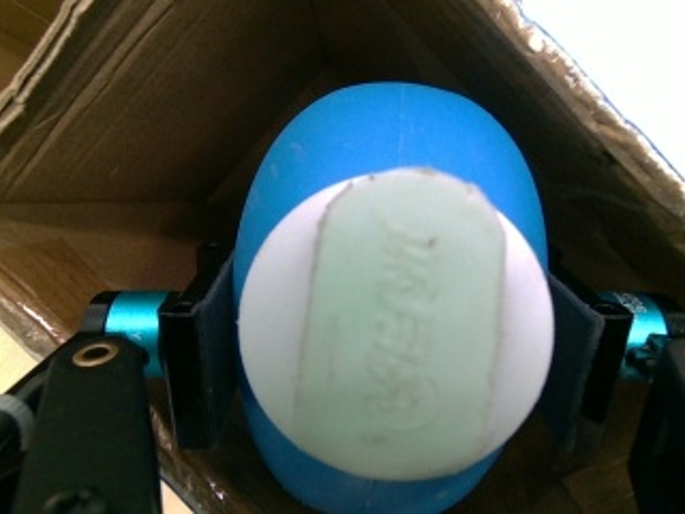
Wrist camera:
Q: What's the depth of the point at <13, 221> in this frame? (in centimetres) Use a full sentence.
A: The camera sees the point at <13, 221> at a depth of 9.9 cm.
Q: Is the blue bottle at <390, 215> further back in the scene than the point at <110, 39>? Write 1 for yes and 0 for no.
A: 0
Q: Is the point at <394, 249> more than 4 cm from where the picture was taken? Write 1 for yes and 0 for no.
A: 1
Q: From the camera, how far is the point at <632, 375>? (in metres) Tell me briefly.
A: The point at <632, 375> sits 0.081 m from the camera.
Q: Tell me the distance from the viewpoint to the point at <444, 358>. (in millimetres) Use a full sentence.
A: Relative to the camera, the point at <444, 358> sits at a depth of 65 mm.
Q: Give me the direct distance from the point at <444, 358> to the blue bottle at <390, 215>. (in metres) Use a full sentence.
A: The distance of the point at <444, 358> from the blue bottle at <390, 215> is about 0.022 m.
